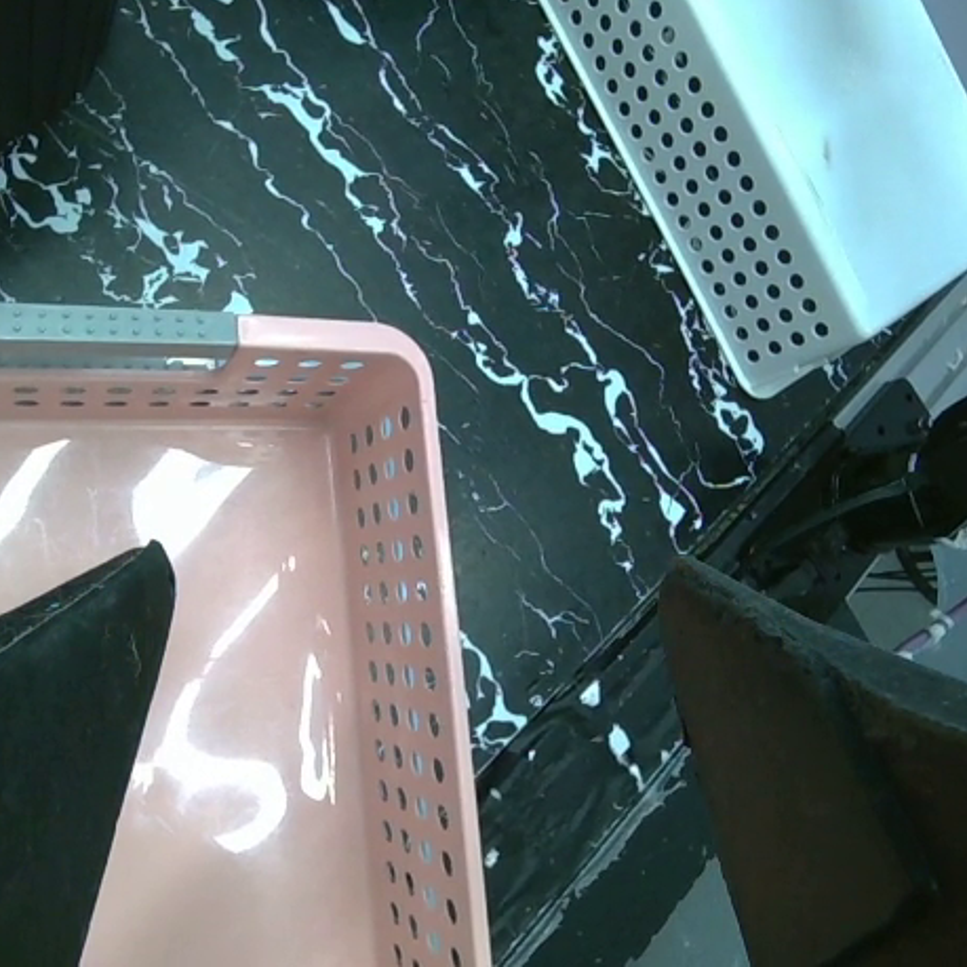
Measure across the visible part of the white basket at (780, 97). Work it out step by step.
Actual span ≈ 20.3 cm
Edge pixels: (638, 188), (935, 33)
Apparent span = √((935 - 638)² + (188 - 33)²) = 335 px
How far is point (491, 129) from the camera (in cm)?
45.5
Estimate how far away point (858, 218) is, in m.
0.438
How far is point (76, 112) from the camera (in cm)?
36.4
